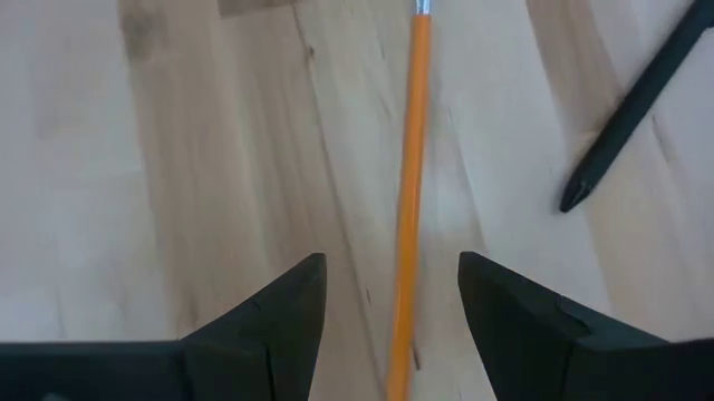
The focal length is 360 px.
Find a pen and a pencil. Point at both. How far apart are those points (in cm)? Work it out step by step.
Pen: pixel (639, 95), depth ≈ 14.6 cm
Pencil: pixel (409, 201), depth ≈ 14.7 cm
Offset in the image plane ≈ 10.3 cm
Depth offset = 14.7 − 14.6 = 0.1 cm
Total distance = √(offset in the image plane² + depth offset²) = √(10.3² + 0.1²) = 10.3 cm
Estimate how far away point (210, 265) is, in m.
0.15
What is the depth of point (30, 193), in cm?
15.0
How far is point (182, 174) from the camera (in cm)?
15.0
